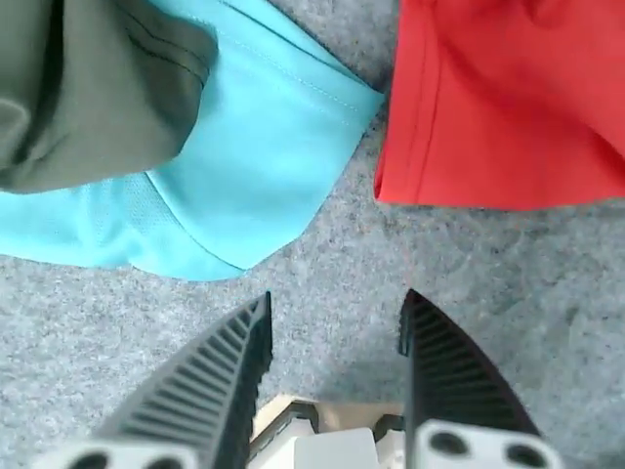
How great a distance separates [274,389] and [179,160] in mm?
129

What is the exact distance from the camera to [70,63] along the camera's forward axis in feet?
0.475

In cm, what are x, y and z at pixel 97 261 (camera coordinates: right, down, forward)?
(-9.2, 1.1, 18.9)

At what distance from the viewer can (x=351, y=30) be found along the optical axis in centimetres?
18.1

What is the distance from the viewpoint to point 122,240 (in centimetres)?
18.2

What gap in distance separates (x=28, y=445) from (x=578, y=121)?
12.70 inches

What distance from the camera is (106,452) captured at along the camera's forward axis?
0.071 meters

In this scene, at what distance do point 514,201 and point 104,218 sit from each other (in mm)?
176

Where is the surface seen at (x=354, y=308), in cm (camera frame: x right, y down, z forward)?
(2.2, 3.7, 22.3)

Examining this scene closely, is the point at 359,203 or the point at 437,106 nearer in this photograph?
the point at 437,106

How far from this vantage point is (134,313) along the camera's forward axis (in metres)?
0.223

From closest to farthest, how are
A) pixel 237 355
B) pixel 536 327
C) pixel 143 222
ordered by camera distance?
1. pixel 237 355
2. pixel 143 222
3. pixel 536 327

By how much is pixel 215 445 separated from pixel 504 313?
7.61 inches

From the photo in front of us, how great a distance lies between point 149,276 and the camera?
0.709ft

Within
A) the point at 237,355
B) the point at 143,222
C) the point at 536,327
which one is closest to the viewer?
the point at 237,355

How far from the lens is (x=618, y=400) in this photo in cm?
25.3

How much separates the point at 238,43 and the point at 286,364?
15.5cm

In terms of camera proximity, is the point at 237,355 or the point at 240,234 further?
the point at 240,234

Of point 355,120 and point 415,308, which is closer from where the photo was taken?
point 415,308

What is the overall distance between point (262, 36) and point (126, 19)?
0.050 metres

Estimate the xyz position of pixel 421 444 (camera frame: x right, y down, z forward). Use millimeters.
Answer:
(18, 35, 73)

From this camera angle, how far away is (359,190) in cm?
20.2

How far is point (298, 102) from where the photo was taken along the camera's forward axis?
7.20 inches
